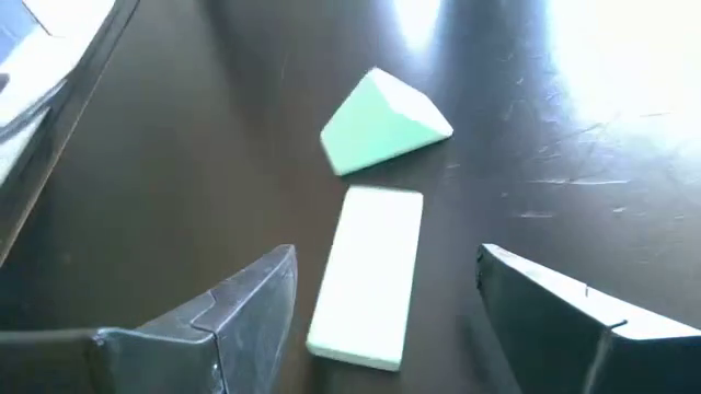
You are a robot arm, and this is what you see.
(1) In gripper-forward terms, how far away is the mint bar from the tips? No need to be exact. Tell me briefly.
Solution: Still 1 centimeter.
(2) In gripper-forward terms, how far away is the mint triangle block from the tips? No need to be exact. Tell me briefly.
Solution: Still 6 centimeters.
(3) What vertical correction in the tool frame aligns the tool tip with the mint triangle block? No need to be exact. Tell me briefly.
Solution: Jog 3 centimeters up.
